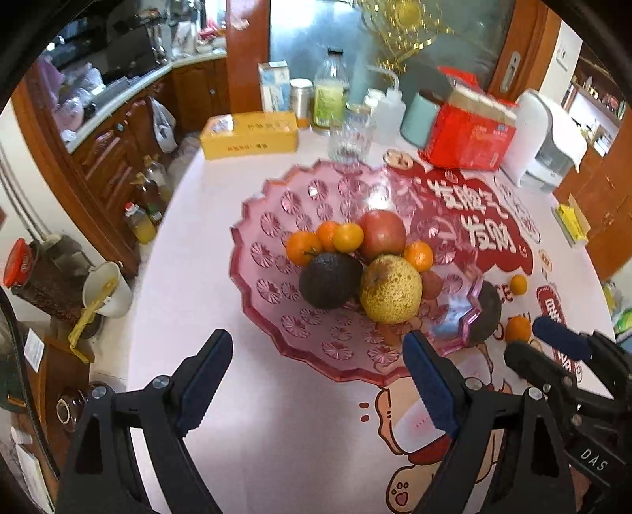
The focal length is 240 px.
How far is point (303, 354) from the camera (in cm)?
17.8
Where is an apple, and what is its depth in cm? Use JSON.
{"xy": [385, 231], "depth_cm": 25.8}
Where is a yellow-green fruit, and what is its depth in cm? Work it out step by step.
Location: (391, 284)
Edges: (391, 255), (391, 324)
Size in the image = 324 - 255 = 69 px
Actual size ≈ 6.9 cm
Distance from the camera = focal length * actual size / size in the image = 240 * 6.9 / 69 = 24.0 cm
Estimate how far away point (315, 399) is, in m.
0.219
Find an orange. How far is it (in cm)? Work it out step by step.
Location: (303, 245)
Edges: (289, 258), (316, 235)
Size in the image = sqrt((316 - 289)^2 + (258 - 235)^2) = 35 px
Actual size ≈ 3.9 cm
Distance from the camera = focal length * actual size / size in the image = 240 * 3.9 / 35 = 26.7 cm
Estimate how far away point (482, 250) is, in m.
0.343
